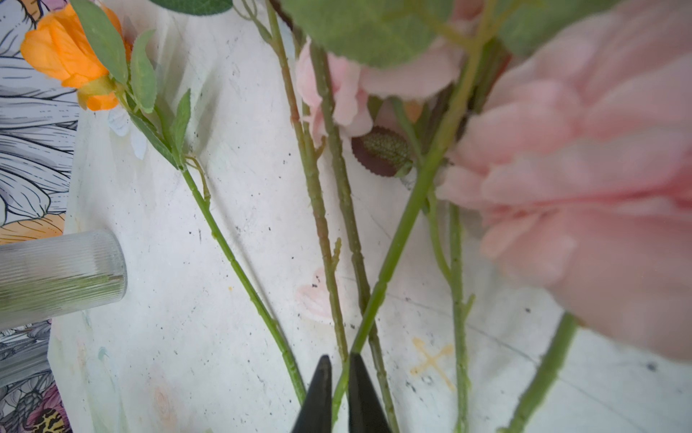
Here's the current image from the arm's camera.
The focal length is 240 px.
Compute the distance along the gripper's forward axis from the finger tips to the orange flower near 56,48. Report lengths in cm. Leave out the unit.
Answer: 15.6
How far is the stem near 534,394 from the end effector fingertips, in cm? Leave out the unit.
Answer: 7.9
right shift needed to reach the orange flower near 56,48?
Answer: nope
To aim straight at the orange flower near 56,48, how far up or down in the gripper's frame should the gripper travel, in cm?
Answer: 11.8 up
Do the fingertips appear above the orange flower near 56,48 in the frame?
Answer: nope
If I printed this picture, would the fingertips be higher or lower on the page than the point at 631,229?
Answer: lower
